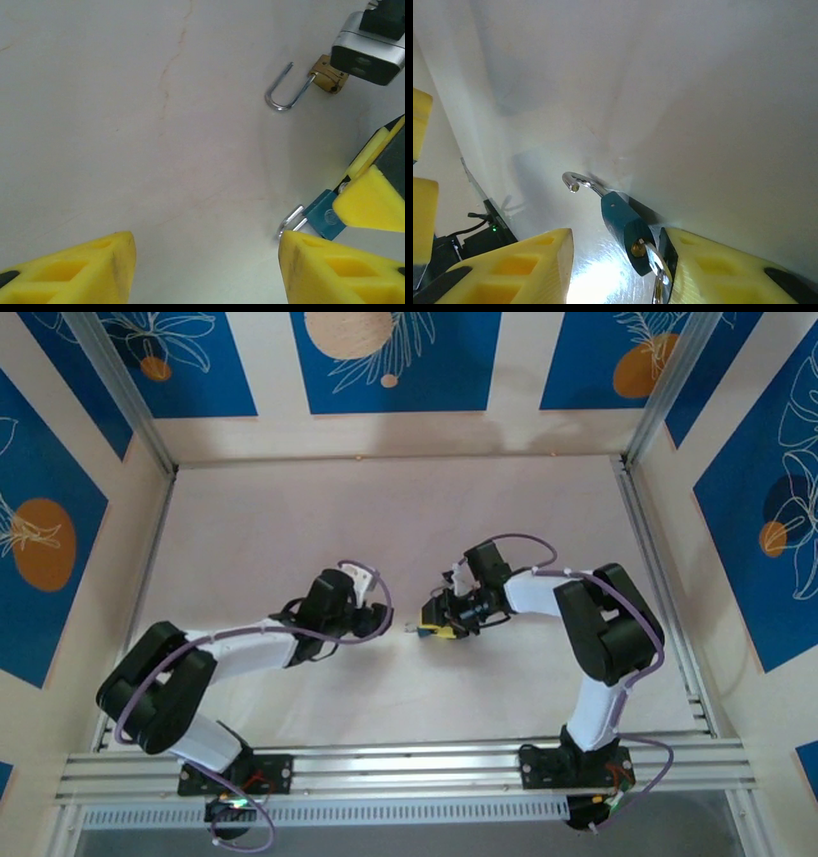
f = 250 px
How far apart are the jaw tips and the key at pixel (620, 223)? 0.3 inches
